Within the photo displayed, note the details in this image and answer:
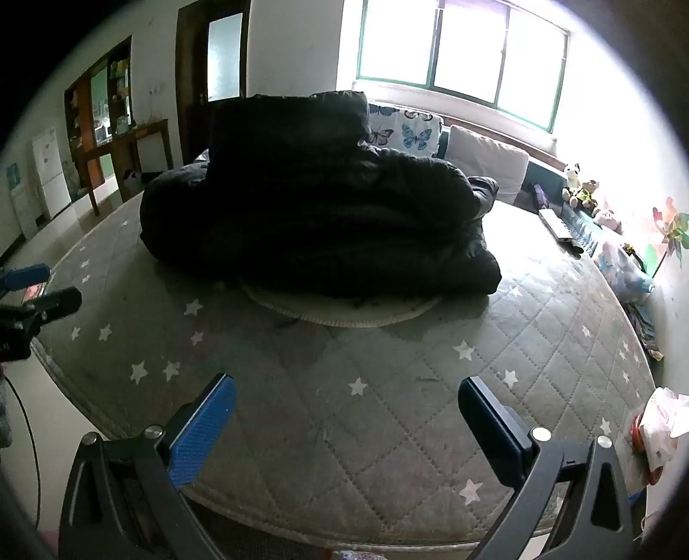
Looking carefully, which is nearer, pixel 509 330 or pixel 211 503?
pixel 211 503

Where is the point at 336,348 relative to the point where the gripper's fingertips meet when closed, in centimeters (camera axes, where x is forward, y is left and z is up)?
(11.3, 1.0, -1.2)

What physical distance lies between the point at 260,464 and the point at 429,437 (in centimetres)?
13.2

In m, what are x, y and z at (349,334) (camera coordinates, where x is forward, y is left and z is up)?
(0.255, -0.004, -0.036)

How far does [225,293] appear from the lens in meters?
0.279

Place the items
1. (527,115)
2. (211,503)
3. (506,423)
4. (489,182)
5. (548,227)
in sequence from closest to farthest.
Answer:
(506,423), (211,503), (489,182), (548,227), (527,115)

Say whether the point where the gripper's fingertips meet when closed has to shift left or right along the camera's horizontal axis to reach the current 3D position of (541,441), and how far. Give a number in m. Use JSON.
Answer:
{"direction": "right", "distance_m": 0.059}

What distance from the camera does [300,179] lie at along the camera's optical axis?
0.764ft

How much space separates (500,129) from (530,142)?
13.81 inches

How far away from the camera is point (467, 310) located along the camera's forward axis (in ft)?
0.954

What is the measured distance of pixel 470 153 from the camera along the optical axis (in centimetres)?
145.4

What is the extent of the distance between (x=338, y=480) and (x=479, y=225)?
12.19 inches

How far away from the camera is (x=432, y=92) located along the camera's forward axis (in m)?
1.790

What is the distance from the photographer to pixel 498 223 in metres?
0.481

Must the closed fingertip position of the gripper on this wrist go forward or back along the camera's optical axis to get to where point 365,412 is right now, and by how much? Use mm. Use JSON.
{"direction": "forward", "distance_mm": 69}

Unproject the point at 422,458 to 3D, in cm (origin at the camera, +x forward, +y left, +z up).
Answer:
(17.1, -5.9, -12.5)

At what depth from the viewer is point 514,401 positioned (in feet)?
0.678

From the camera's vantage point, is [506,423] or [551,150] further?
[551,150]

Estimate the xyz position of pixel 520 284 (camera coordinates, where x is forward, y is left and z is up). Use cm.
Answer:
(33.9, -26.5, 1.9)

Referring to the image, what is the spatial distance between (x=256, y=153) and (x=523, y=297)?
0.377 m

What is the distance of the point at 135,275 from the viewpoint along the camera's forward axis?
0.941 ft

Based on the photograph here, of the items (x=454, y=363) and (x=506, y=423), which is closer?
(x=506, y=423)

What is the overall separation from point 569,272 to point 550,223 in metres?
0.218

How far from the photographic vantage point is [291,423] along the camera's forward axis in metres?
0.187

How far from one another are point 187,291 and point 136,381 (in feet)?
0.415

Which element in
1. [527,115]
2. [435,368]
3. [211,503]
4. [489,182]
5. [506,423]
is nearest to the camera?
[506,423]

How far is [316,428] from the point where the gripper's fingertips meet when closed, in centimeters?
8.9
